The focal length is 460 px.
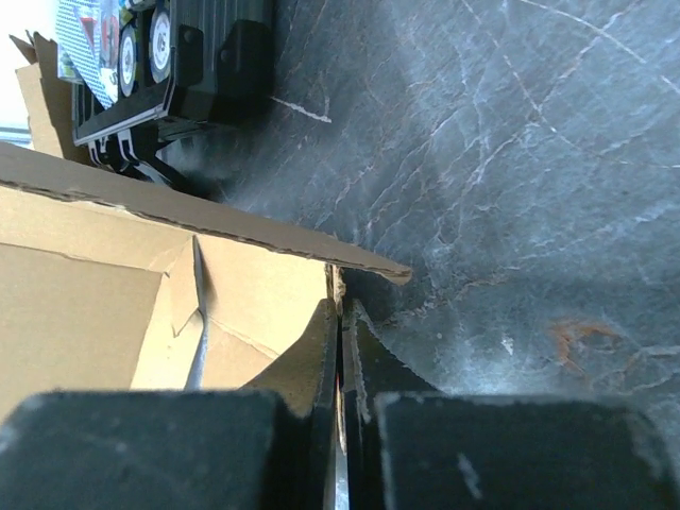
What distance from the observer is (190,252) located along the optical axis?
0.310 meters

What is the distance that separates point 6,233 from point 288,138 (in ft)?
0.590

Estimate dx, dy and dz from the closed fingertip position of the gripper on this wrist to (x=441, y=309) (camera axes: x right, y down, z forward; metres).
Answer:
(0.034, 0.001, 0.007)

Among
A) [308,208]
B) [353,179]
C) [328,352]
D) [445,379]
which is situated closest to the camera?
[328,352]

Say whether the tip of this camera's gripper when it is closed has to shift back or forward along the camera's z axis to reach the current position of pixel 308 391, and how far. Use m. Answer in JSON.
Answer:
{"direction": "back", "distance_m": 0.074}

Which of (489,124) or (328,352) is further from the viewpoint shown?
(489,124)

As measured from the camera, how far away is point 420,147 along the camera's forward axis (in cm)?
16.1

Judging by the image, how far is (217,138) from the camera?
0.310 metres

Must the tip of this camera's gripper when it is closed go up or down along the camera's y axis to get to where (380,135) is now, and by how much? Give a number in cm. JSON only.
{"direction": "up", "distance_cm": 6.3}

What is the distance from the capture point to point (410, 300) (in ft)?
0.552

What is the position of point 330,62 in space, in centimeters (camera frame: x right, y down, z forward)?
(-0.4, -8.5, 20.1)

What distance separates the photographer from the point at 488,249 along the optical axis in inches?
5.52

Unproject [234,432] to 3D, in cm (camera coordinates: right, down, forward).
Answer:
(-0.7, 1.2, 3.2)

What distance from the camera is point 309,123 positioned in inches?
8.56

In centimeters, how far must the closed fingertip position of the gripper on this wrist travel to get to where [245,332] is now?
13.1

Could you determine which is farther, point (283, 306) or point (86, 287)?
point (86, 287)

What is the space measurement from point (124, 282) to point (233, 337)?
0.109 m

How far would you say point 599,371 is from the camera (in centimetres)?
11.5

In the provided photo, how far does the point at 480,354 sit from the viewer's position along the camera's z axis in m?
0.144

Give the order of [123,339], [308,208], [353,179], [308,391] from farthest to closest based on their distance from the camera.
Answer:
[123,339] > [308,208] > [353,179] > [308,391]

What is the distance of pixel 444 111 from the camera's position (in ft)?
0.497

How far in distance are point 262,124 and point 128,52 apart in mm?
89

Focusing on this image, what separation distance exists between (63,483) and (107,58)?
328mm

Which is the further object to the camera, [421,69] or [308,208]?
[308,208]

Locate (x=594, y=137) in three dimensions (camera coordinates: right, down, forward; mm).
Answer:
(64, -29, 113)

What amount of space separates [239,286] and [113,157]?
6.90 inches

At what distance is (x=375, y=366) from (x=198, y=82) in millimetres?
169
